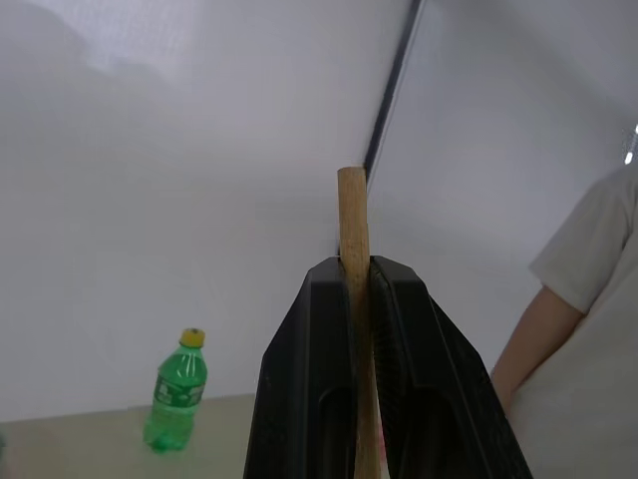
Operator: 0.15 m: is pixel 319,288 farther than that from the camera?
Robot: Nope
